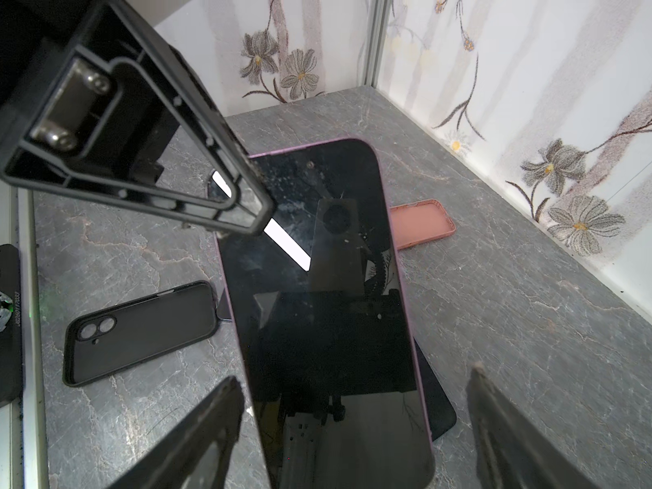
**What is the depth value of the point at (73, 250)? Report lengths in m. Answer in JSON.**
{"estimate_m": 0.413}

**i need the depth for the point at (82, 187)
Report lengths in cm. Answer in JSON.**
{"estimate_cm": 10.3}

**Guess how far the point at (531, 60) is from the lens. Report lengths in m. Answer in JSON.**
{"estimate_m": 0.426}

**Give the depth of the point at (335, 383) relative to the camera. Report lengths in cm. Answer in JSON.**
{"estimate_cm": 12.4}

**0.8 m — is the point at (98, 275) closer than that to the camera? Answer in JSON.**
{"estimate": true}

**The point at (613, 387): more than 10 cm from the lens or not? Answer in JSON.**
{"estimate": true}

